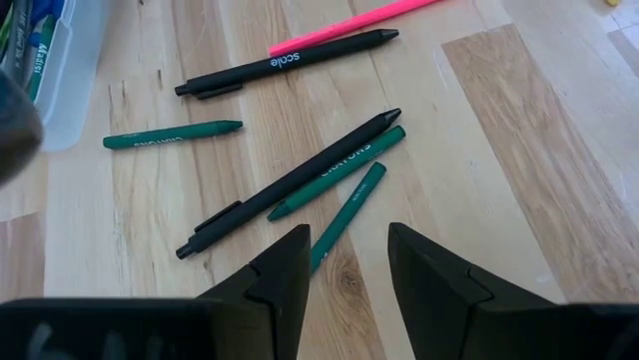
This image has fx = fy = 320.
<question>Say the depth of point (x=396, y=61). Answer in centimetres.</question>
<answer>20.0 cm</answer>
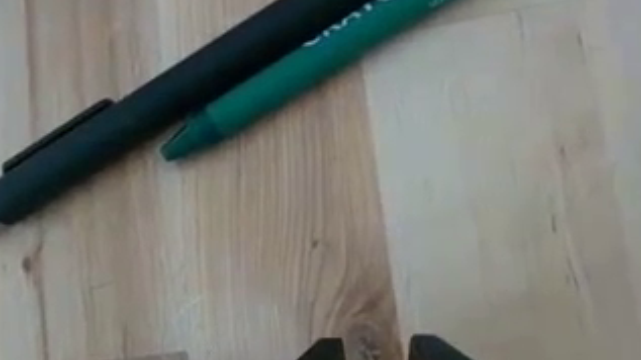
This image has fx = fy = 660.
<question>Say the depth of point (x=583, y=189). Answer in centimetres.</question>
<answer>12.5 cm</answer>
